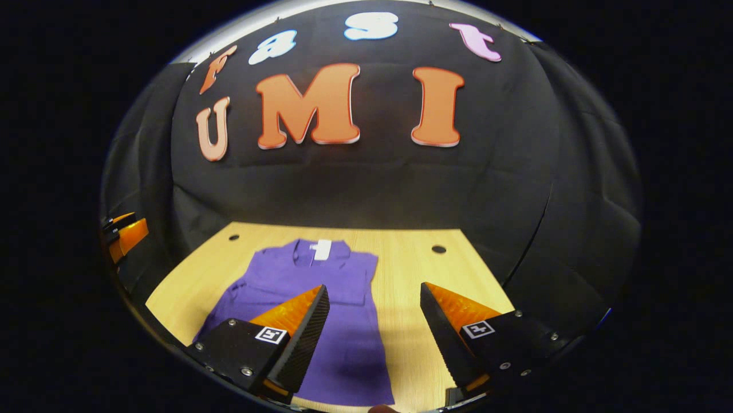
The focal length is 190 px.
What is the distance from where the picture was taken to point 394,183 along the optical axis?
581 millimetres

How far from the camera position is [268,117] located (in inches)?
17.78

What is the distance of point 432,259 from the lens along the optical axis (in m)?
0.532

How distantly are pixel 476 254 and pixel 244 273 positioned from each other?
755 mm

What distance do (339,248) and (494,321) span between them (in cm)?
54.3

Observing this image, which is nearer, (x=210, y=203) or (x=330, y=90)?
(x=330, y=90)

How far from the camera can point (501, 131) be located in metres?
0.432

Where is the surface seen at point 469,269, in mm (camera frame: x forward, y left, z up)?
(469, -306, -193)

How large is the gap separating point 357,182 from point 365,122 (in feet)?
0.717

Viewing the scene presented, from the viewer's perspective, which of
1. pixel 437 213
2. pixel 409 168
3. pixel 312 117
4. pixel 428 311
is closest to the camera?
pixel 428 311

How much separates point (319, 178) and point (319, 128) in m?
0.187

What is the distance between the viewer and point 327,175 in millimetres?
575

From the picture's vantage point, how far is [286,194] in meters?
0.629

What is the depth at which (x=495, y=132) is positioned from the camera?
1.441 ft

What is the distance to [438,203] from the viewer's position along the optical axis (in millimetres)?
612

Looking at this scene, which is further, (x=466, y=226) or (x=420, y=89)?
(x=466, y=226)

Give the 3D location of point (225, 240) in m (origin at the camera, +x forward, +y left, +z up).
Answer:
(0.621, 0.620, -0.136)

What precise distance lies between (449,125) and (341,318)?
0.631 meters

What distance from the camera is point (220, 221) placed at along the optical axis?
28.29 inches

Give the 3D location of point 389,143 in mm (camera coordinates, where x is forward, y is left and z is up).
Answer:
(503, -65, 229)

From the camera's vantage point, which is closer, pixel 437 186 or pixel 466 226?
pixel 437 186

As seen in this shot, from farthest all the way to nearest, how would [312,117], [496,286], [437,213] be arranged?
[437,213] → [312,117] → [496,286]

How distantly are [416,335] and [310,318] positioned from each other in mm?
306
